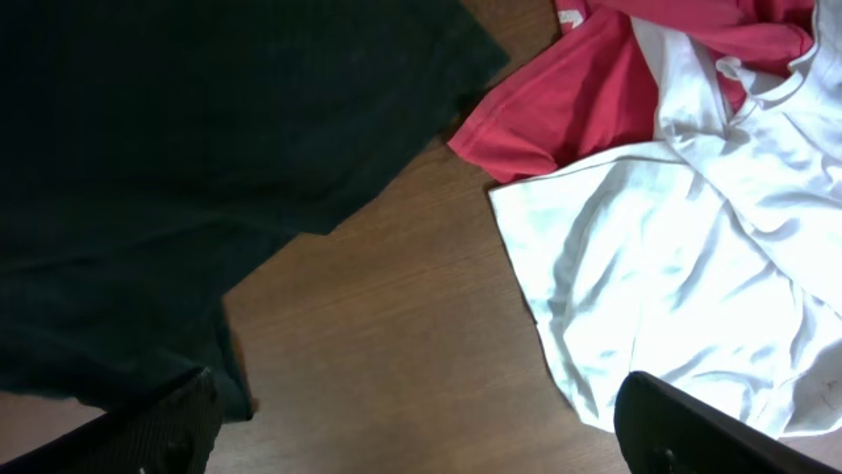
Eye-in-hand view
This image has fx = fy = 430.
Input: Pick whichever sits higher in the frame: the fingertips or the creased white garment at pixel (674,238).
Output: the creased white garment at pixel (674,238)
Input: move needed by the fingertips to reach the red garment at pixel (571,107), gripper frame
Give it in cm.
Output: 10.5 to the right / 3.0 up / 23.4 forward
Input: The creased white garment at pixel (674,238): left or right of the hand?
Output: right
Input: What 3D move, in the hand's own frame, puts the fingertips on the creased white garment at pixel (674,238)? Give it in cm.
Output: 17.7 to the right / 5.3 down / 19.6 forward
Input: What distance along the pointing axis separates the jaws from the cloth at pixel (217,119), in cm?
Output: 24.8
